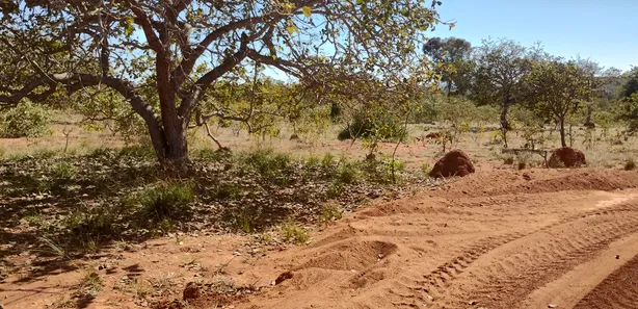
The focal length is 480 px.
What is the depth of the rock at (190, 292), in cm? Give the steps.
Opposite edges: (182, 291), (200, 291)
Physical size ≈ 14.2 cm
Size in the image = 200 - 182 = 18 px
Distance from the camera = focal length * physical size / size in the image = 480 * 14.2 / 18 = 378.7 cm
